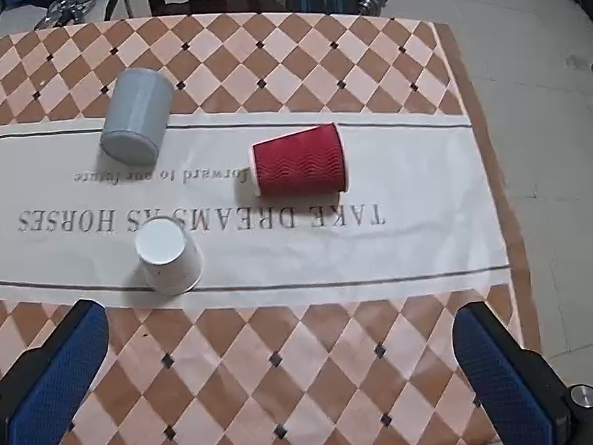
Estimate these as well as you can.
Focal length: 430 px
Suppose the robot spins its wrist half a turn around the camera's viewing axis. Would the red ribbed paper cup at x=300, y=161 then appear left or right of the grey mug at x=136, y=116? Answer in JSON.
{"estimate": "left"}
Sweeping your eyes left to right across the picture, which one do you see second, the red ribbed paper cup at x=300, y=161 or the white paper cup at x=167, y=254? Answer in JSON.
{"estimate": "the red ribbed paper cup"}
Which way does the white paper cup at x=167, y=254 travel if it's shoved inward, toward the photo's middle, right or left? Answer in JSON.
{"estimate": "right"}
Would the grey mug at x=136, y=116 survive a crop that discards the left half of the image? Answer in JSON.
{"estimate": "no"}
